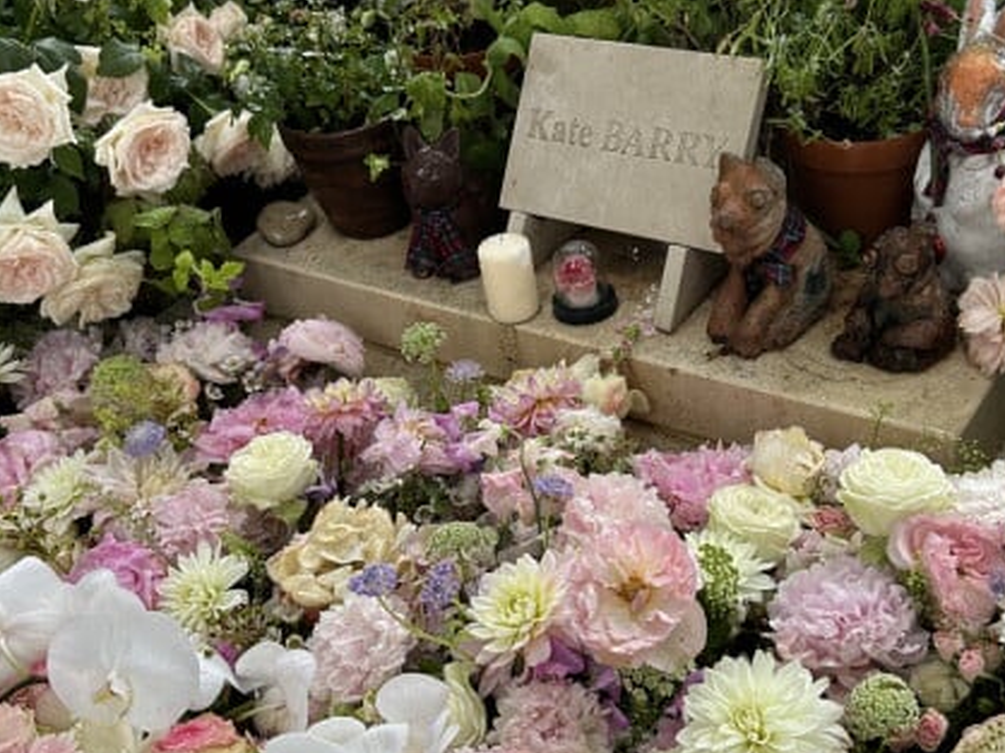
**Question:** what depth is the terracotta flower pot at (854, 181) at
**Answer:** 149 centimetres

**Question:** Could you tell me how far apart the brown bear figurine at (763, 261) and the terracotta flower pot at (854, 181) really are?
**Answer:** 11 centimetres

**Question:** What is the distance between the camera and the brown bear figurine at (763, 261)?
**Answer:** 146 centimetres

